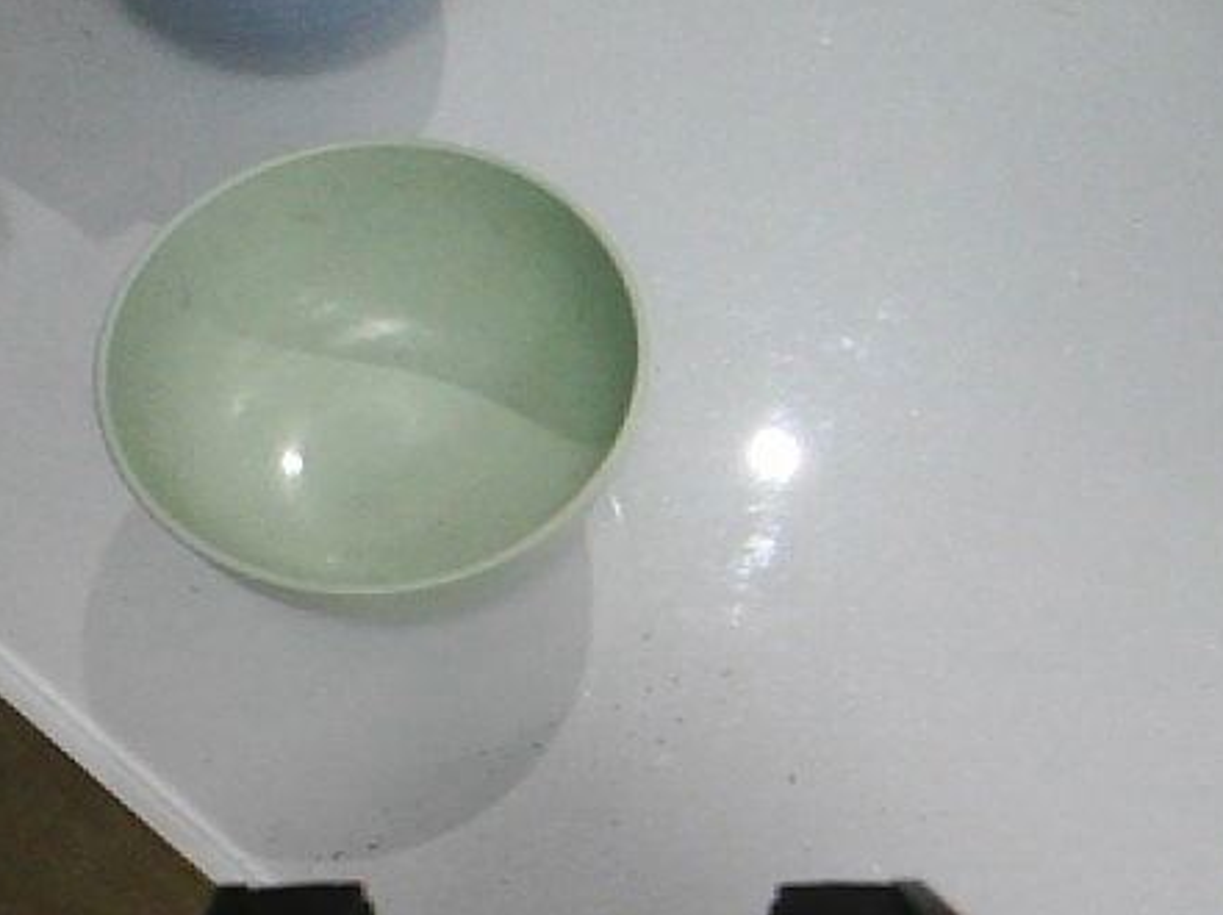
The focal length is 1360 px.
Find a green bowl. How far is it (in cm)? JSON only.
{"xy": [367, 359], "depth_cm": 39.8}
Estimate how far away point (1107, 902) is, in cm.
33.5
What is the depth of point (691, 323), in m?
0.410
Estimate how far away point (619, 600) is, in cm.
37.0
